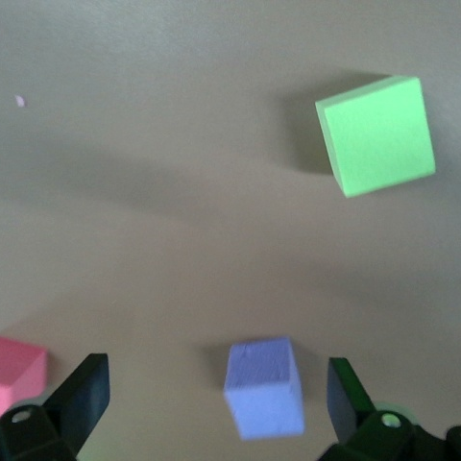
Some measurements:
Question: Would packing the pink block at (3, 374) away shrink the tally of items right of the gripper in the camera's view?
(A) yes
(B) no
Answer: B

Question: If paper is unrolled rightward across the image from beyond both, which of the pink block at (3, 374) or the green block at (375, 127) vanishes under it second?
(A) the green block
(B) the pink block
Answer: A

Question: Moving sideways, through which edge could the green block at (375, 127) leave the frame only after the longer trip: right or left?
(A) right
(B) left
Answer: B

